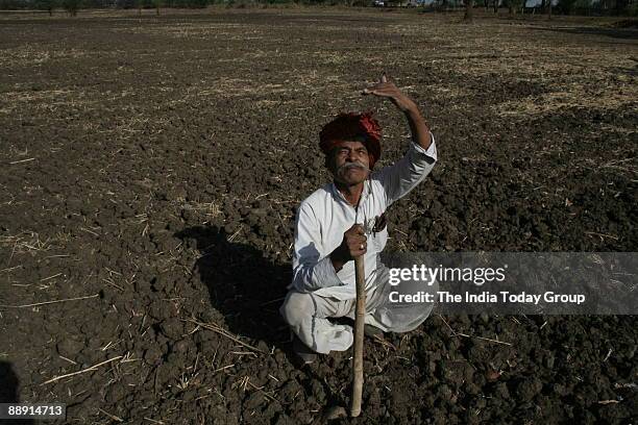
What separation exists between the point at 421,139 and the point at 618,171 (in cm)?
370

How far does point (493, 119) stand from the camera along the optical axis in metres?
7.27

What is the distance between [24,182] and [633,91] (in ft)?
31.9

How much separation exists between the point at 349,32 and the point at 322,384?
80.1 ft

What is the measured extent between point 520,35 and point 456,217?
2142 cm

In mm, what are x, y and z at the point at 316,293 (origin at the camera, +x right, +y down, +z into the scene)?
(-14, 423, 2555)

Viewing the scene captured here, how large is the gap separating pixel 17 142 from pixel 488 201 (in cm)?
598

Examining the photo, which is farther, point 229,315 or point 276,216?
point 276,216

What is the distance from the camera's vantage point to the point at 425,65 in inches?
521

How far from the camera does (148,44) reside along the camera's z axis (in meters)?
19.1

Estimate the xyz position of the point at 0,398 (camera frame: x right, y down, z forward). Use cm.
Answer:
(-166, 97, 254)

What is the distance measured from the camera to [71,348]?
9.44 ft

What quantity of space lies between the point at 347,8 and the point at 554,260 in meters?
63.4

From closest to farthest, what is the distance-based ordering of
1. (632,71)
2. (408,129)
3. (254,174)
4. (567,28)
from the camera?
1. (254,174)
2. (408,129)
3. (632,71)
4. (567,28)

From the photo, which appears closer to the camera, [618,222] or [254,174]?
[618,222]

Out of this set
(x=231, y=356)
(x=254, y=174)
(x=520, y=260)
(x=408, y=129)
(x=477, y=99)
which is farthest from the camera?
(x=477, y=99)

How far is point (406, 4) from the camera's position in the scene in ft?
256

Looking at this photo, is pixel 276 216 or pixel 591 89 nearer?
pixel 276 216

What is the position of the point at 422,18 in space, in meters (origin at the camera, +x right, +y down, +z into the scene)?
(8.87, -16.63, 41.72)

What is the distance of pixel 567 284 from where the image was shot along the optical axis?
128 inches

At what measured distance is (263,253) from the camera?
381 centimetres

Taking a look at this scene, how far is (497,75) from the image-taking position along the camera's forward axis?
11.2m

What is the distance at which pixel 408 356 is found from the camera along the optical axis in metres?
2.81
